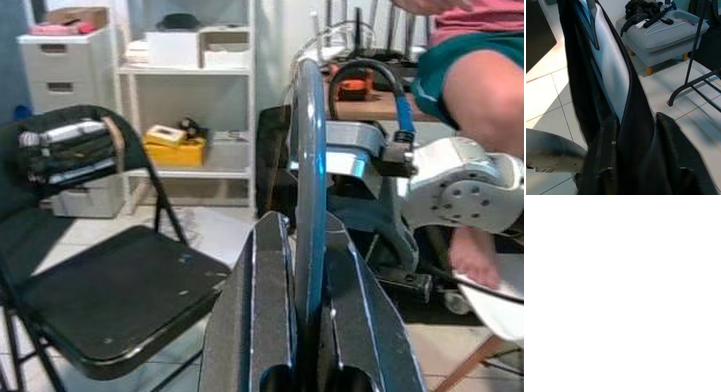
### What distance is the seated person at pixel <509, 17> from the camera at?
It's roughly 0.967 m from the lens.

### Is pixel <333, 383> less than 0.1 m away from where the picture was taken?
yes

### Check if pixel <47, 292> is closer to camera than pixel <351, 259>.
no

### Where along the depth axis is pixel <146, 238>, counting from the camera?
About 1.146 m from the camera.

### Checking: how far is pixel <305, 226> from my camera right now?
It's 0.076 m away.

### Could you check if pixel <20, 309> is closer to the camera than 0.6 m?
no

